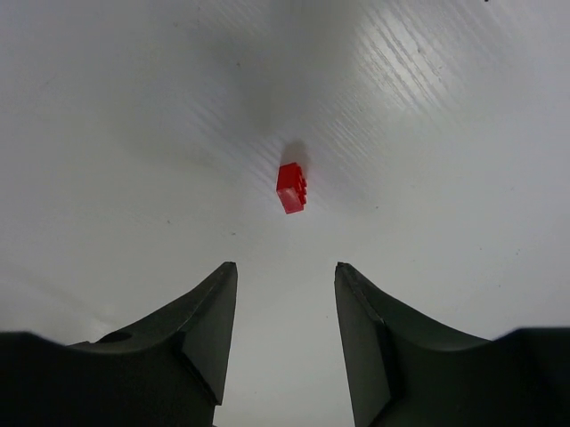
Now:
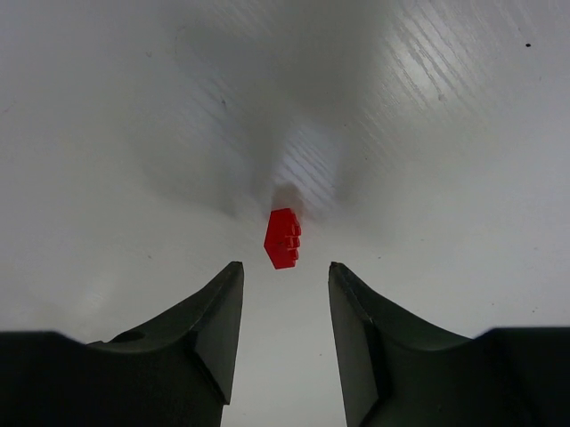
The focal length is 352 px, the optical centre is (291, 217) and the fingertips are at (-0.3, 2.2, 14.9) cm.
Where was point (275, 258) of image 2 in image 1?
[286, 203]
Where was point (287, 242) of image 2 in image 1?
[296, 189]
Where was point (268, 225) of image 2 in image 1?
[278, 177]
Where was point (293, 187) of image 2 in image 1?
[300, 142]
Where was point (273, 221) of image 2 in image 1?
[282, 174]
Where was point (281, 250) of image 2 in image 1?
[291, 195]
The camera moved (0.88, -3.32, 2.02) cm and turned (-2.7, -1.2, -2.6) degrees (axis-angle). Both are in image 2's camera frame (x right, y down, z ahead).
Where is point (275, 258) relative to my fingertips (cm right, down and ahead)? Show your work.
Match in image 1: (286, 203)
Lens distortion: small
Without the rotation = (286, 203) rotated by (2.7, 1.2, 2.6) degrees = (294, 186)
Disparity in y = 186 - 258 = -72 px
Pixels from centre = 186 - 217 = -31 px
Depth = (focal length · move down - pixels from centre · move ahead) / disparity = (352 · (-3.32) - (-31) · 2.02) / (-72) = (-1168.64 - (-62.62)) / (-72) = -1106.02 / (-72) = 15.4 cm
Right of the camera = (x - centre x) · depth / focal length = (275 - 291) · 15.4 / 352 = -0.7 cm
Down from the camera = (y - centre y) · depth / focal length = (258 - 217) · 15.4 / 352 = 1.8 cm
Offset = (right, down, depth) - fingertips = (-0.7, 1.8, 15.4) - (-0.3, 2.2, 14.9) = (-0.4, -0.4, 0.5) cm
Is that point where the fingertips would close? maybe
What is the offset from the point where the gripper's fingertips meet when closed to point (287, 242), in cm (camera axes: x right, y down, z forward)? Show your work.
Match in image 1: (296, 189)
Lens distortion: small
Without the rotation = (296, 189) rotated by (2.7, 1.2, 2.6) degrees = (305, 173)
Disparity in y = 173 - 242 = -69 px
Pixels from centre = 173 - 217 = -44 px
Depth = (focal length · move down - pixels from centre · move ahead) / disparity = (352 · (-3.32) - (-44) · 2.02) / (-69) = (-1168.64 - (-88.88)) / (-69) = -1079.76 / (-69) = 15.6 cm
Right of the camera = (x - centre x) · depth / focal length = (287 - 291) · 15.6 / 352 = -0.2 cm
Down from the camera = (y - centre y) · depth / focal length = (242 - 217) · 15.6 / 352 = 1.1 cm
Offset = (right, down, depth) - fingertips = (-0.2, 1.1, 15.6) - (-0.3, 2.2, 14.9) = (0.1, -1.1, 0.7) cm
Is that point where the fingertips would close? maybe
